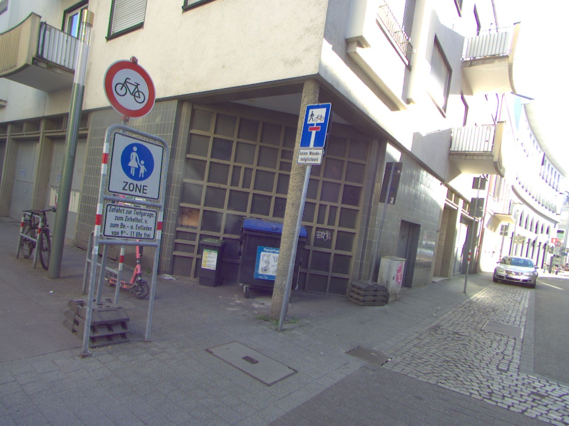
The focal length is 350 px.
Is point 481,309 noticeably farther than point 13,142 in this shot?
No

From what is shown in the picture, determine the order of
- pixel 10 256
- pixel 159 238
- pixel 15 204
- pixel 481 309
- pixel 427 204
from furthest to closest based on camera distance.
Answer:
pixel 15 204
pixel 427 204
pixel 481 309
pixel 10 256
pixel 159 238

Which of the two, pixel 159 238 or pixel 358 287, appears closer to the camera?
pixel 159 238

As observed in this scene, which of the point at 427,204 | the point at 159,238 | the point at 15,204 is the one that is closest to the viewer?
the point at 159,238

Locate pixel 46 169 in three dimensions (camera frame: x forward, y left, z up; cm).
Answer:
(1171, 819, 146)

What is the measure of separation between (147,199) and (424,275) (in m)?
10.6

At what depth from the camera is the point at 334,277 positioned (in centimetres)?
789

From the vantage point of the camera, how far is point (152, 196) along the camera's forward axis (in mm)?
3674

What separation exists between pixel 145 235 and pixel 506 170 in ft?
46.7

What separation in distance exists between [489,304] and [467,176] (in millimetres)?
6771

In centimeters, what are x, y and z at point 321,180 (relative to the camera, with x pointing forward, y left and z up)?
(781, -81, 69)

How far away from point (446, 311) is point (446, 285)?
5.12 m

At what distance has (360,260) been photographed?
26.2 feet

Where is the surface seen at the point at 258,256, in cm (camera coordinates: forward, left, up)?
(650, 49, -79)

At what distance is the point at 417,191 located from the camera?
10210 mm

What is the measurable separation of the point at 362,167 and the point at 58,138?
1000 centimetres

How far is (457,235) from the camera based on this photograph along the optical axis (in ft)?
52.3

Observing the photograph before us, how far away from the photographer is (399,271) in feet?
27.2

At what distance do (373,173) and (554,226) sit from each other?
222ft

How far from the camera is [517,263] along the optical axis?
20.5 meters

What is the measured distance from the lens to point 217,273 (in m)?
7.02

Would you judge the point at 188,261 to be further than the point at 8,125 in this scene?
No

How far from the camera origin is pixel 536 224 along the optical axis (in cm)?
5141
